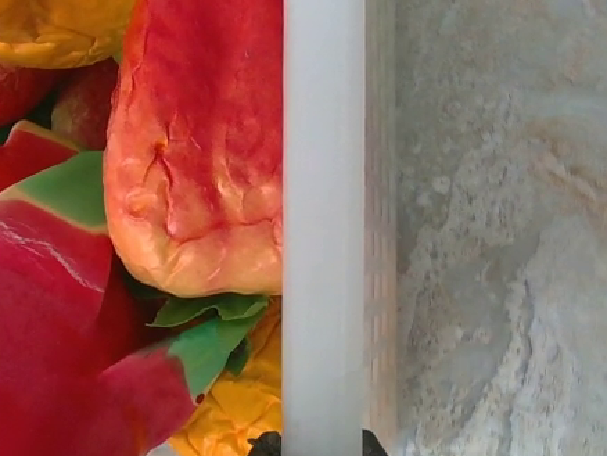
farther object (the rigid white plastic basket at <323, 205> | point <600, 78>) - Point <600, 78>.
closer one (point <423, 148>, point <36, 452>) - Point <36, 452>.
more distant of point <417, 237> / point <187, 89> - Point <417, 237>.
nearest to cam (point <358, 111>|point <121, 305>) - Point <358, 111>.
